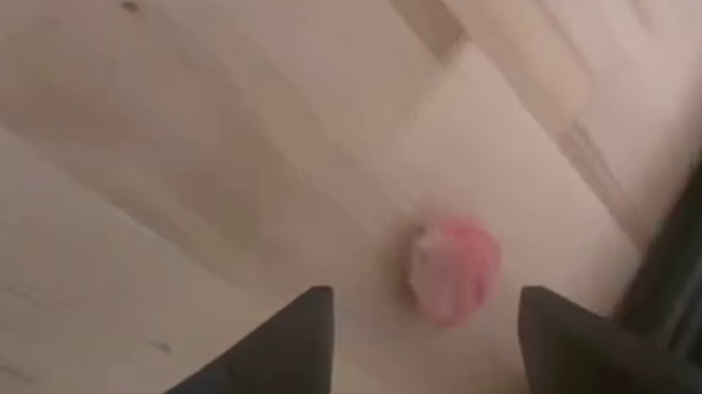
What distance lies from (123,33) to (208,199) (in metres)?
0.039

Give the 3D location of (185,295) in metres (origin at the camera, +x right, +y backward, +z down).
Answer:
(-0.038, -0.132, 0.023)

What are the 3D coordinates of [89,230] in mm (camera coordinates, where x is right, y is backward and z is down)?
(-55, -121, 7)

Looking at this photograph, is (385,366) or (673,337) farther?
(673,337)

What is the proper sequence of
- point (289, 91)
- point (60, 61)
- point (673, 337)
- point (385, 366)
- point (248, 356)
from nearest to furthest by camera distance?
point (248, 356) → point (60, 61) → point (289, 91) → point (385, 366) → point (673, 337)

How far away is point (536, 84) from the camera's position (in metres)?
0.179

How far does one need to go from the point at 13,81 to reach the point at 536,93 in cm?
14.3

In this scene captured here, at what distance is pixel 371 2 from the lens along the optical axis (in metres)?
0.147

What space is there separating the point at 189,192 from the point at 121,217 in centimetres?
1.5

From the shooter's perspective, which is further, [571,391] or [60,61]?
[60,61]

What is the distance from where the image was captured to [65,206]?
0.388 ft

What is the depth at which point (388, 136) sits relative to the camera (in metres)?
0.154

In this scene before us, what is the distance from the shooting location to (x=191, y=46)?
127 mm

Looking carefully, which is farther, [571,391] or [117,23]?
[117,23]

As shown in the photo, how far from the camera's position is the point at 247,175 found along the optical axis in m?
0.136

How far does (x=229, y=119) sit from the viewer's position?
0.133 meters

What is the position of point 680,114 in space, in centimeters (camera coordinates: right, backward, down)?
(13.3, -22.0, -3.4)

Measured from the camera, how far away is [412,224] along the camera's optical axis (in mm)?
161

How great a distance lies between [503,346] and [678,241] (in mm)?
94

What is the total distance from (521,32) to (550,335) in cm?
11.5

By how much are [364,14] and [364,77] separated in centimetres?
1.6

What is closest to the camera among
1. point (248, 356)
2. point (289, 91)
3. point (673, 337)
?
point (248, 356)

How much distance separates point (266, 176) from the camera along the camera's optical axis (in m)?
0.139
